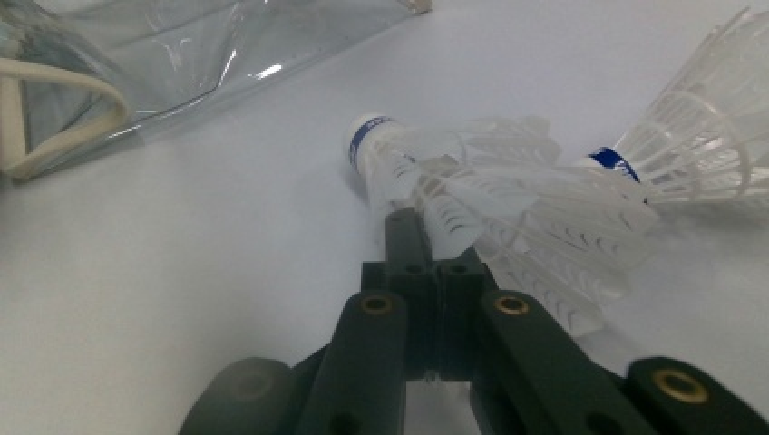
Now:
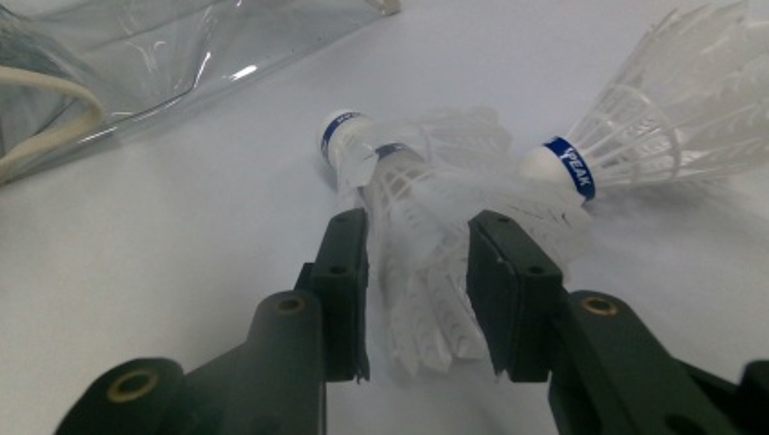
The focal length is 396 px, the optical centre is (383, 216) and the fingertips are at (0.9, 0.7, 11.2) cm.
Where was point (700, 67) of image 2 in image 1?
out of view
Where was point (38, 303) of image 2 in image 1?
[56, 304]
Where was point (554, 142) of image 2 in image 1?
[601, 153]
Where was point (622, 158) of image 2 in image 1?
[678, 173]
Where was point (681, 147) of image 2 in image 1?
[751, 163]
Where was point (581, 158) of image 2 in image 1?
[633, 172]
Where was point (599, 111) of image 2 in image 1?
[654, 120]
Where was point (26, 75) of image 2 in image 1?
[53, 72]
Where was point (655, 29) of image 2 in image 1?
[722, 31]
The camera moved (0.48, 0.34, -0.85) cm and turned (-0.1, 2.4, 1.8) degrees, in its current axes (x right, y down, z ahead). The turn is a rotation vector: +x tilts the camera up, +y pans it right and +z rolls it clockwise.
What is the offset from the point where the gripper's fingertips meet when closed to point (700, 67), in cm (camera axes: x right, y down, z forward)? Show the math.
In image 1: out of view, so can't triangulate
Estimated depth ≈ 11.6 cm
Right of the camera = (x − centre x) × depth / focal length = (700 − 383) × 11.6 / 396 = 9.3 cm
Down from the camera = (y − centre y) × depth / focal length = (67 − 216) × 11.6 / 396 = -4.4 cm
From the fingertips = (right, down, depth) − fingertips = (9.3, -4.4, 11.6) − (0.9, 0.7, 11.2) = (8.4, -5.1, 0.4) cm
Would closing now pinch that exact spot? no
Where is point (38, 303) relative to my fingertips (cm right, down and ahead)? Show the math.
In image 1: (56, 304)
Lens distortion: small
Without the rotation = (56, 304) rotated by (0.1, -2.4, -1.8) degrees = (30, 317)
Disparity in y = 317 − 303 = 14 px
Pixels from centre = 317 − 216 = 101 px
Depth = (focal length × move down − pixels from centre × move ahead) / disparity = (396 × 0.34 − 101 × (-0.85)) / 14 = (134.64 − (-85.85)) / 14 = 220.49 / 14 = 15.7 cm
Right of the camera = (x − centre x) × depth / focal length = (38 − 383) × 15.7 / 396 = -13.7 cm
Down from the camera = (y − centre y) × depth / focal length = (303 − 216) × 15.7 / 396 = 3.4 cm
From the fingertips = (right, down, depth) − fingertips = (-13.7, 3.4, 15.7) − (0.9, 0.7, 11.2) = (-14.6, 2.7, 4.5) cm
Would closing now pinch that exact spot? no
